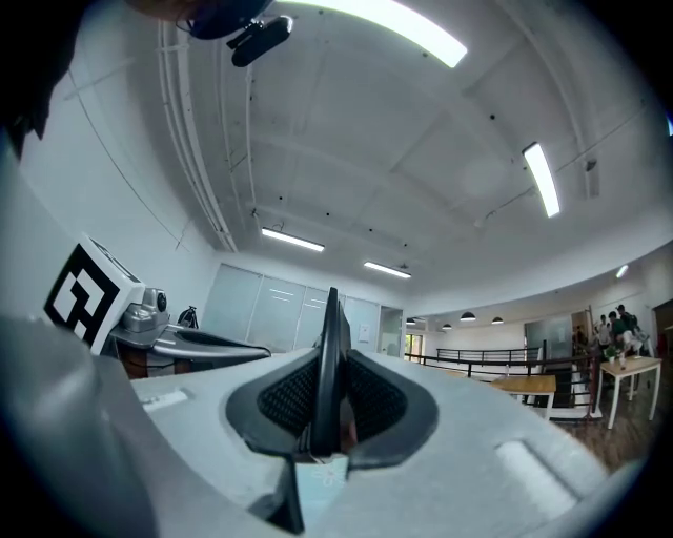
Is the point at (406, 260) out past 190 centimetres from the camera? yes
Given 600 centimetres, is the point at (212, 271) nearer the camera than that? yes
What is the distance between the camera and the point at (241, 275)? Reply in plain English. Measured from the camera, the point at (241, 275) is 331 centimetres away.
